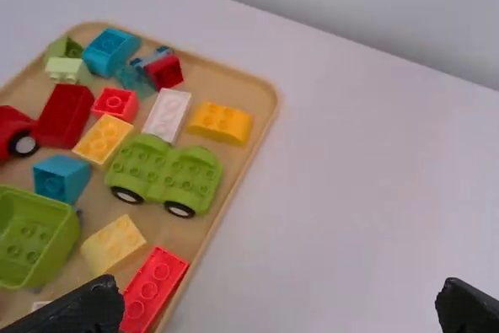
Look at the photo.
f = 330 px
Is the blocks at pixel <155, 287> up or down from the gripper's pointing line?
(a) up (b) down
b
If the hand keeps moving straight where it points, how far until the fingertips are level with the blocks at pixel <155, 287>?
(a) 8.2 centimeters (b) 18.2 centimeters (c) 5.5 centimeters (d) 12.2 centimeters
d
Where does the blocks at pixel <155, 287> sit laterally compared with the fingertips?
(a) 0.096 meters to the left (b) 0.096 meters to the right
a
